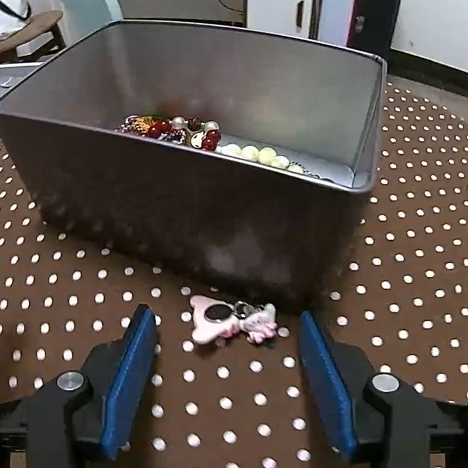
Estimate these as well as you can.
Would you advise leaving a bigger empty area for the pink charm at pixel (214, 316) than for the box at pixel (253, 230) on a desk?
No

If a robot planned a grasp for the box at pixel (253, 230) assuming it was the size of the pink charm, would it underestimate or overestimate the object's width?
Underestimate

